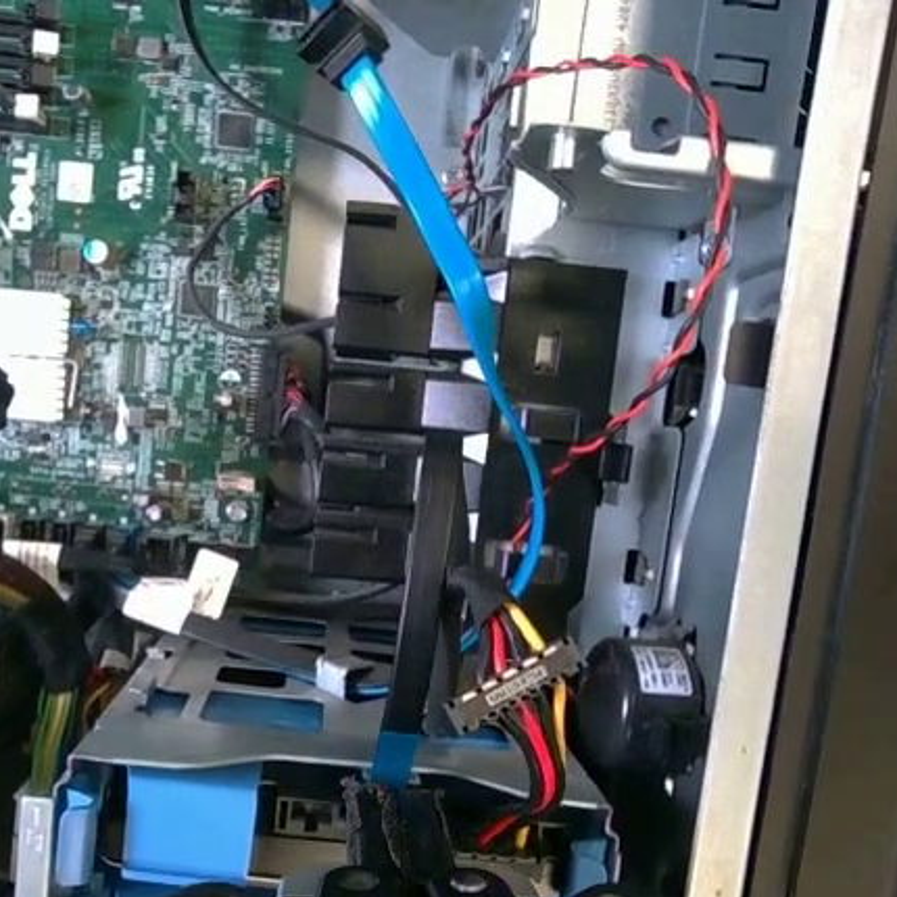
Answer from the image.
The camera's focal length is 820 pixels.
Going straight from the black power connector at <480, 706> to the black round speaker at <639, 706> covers 6.6 cm.
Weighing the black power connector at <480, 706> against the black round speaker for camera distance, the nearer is the black power connector.
